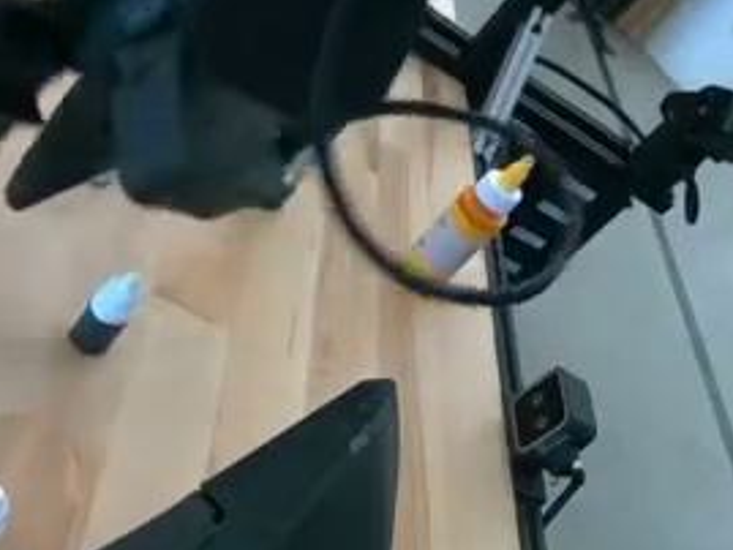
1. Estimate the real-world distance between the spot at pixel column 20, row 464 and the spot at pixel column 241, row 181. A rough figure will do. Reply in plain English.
It comes to 147 millimetres.
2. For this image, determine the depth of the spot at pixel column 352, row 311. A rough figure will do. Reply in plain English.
Close to 511 millimetres.
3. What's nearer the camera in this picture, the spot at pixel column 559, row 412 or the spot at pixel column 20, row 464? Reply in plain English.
The spot at pixel column 20, row 464 sits closer.
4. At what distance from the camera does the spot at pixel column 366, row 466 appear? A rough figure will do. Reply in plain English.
87 millimetres or so.
